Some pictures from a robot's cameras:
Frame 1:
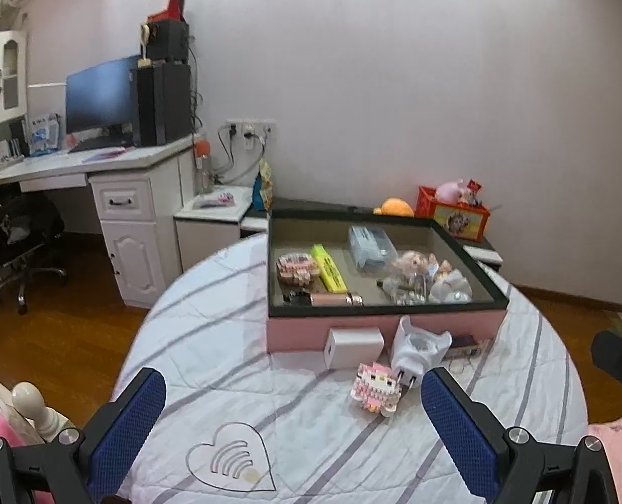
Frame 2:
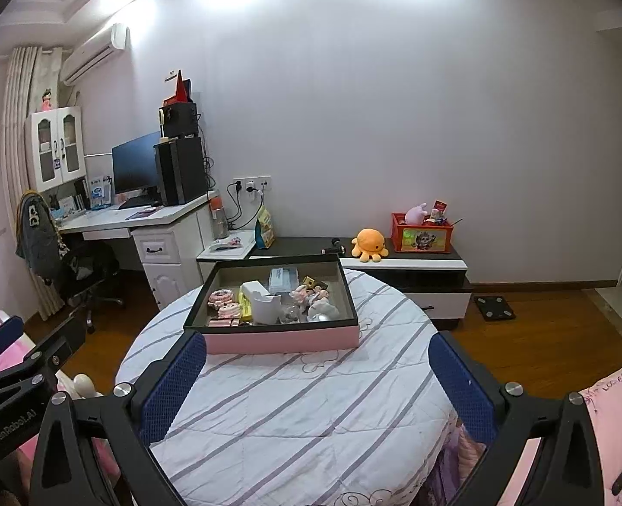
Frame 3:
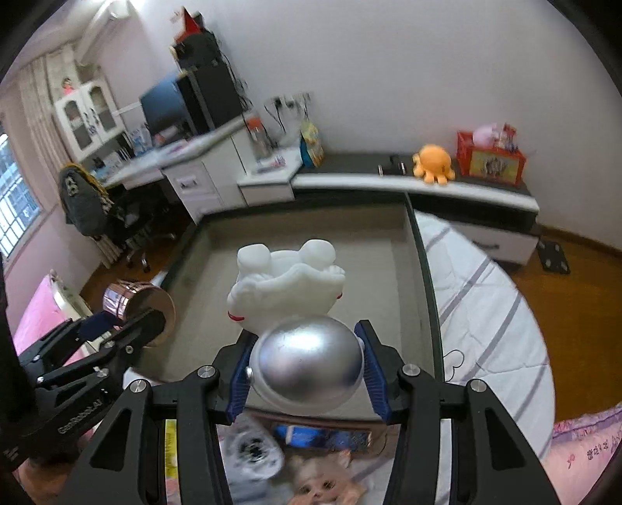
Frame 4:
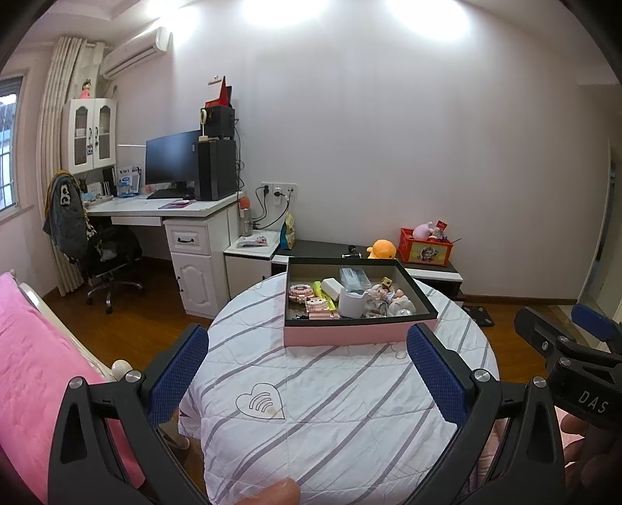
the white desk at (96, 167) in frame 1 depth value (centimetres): 96.9
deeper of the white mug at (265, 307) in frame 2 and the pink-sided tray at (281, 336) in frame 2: white mug
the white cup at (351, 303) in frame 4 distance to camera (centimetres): 44.0
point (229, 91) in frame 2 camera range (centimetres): 135.3
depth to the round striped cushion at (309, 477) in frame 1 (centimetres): 18.1
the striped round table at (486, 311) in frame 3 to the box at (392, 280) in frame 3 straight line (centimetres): 10.8
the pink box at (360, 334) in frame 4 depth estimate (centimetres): 38.2
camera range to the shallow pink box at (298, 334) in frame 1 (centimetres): 28.6
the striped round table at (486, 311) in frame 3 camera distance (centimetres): 18.6
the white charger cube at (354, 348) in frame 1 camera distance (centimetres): 27.2
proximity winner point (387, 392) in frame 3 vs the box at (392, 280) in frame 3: point (387, 392) in frame 3
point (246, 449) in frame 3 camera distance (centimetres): 13.0
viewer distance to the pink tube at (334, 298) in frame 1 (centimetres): 30.4
